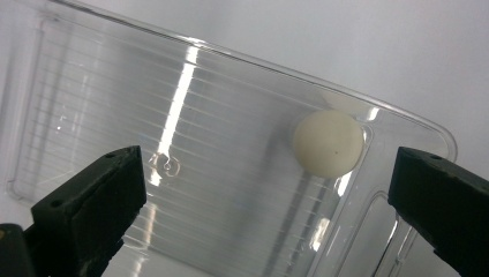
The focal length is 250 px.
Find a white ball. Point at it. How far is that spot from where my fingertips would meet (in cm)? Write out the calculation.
Where the fingertips would meet: pixel (265, 155), depth: about 11.4 cm
White ball: pixel (328, 135), depth: about 15.3 cm
Forward = object depth - fingertip depth = 15.3 - 11.4 = 3.9 cm
Right of the fingertips: about 4.1 cm
Down from the fingertips: about -0.9 cm
Straight-line distance = sqrt(forward^2 + right^2 + down^2) = sqrt(3.9^2 + 4.1^2 + (-0.9)^2) = 5.7 cm
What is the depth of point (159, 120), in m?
0.188
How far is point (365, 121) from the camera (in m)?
0.173
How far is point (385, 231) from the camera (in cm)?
18.3
